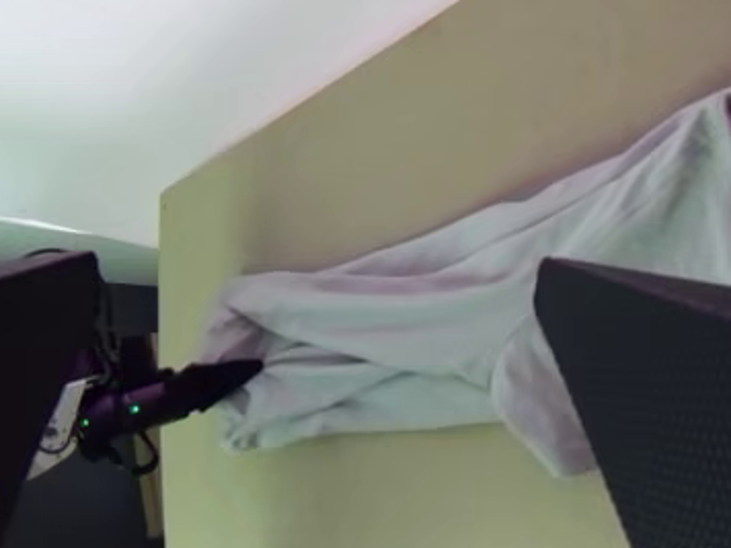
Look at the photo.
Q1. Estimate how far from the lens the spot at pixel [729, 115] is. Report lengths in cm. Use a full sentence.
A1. The z-distance from the camera to the spot at pixel [729, 115] is 31.8 centimetres.

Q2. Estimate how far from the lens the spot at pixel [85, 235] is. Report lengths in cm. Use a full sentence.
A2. The distance between the lens and the spot at pixel [85, 235] is 136.2 centimetres.

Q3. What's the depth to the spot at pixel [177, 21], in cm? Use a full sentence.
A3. Looking through the camera, the spot at pixel [177, 21] is about 59.5 centimetres away.

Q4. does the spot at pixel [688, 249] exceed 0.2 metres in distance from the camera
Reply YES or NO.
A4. YES

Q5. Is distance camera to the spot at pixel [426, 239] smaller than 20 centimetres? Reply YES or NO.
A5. NO

